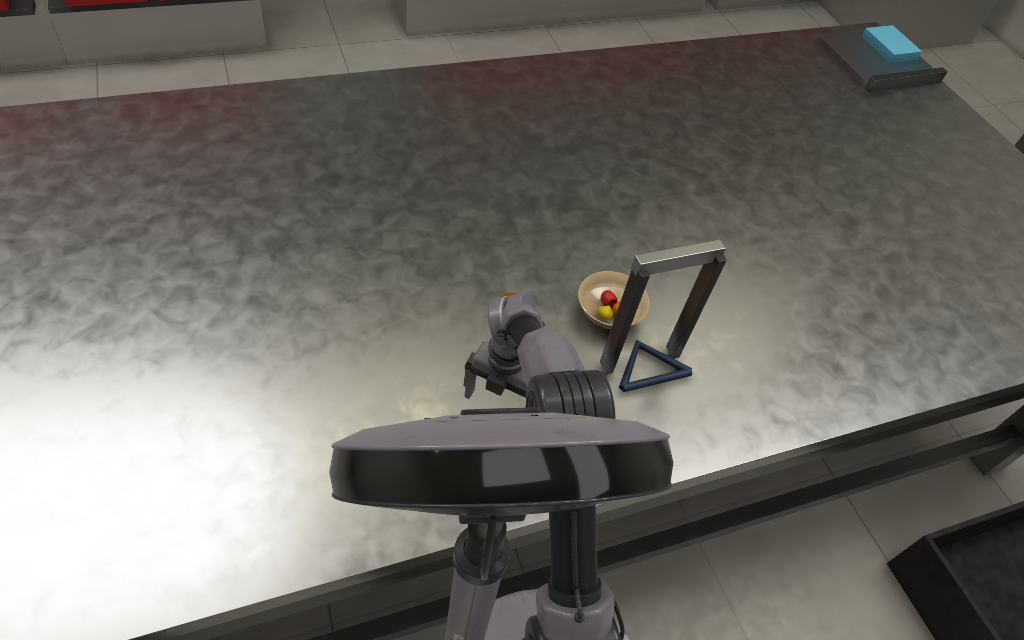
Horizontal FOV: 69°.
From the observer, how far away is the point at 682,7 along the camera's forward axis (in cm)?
464.9

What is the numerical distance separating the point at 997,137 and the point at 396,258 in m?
2.130

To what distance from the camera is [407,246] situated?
6.436 feet

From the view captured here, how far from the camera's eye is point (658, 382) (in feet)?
5.779

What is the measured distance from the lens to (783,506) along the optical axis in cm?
232.7

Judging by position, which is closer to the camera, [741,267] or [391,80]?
[741,267]

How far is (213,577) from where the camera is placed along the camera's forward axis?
138.9 cm

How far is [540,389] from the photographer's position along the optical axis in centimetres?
89.3

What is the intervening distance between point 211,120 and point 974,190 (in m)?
2.362

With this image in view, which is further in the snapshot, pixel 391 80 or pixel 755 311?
pixel 391 80

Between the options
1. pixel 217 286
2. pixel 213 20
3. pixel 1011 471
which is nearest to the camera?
pixel 217 286

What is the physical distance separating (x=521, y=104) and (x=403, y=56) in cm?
191.6

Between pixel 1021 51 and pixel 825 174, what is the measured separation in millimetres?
3580

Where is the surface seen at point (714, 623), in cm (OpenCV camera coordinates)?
(63.2, 94.8, 233.8)

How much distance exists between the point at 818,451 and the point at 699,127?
112.4cm

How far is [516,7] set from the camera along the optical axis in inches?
168.05

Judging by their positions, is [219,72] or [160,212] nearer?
[160,212]

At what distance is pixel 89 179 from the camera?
1.986m

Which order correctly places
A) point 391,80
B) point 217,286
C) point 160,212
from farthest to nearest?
point 391,80, point 160,212, point 217,286

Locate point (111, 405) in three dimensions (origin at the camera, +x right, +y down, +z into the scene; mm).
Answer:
(-847, 181, 1584)

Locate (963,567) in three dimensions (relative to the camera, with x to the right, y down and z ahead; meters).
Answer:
(1.514, 0.830, 2.511)

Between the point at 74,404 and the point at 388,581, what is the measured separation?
0.758 m

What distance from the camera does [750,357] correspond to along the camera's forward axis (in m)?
1.856
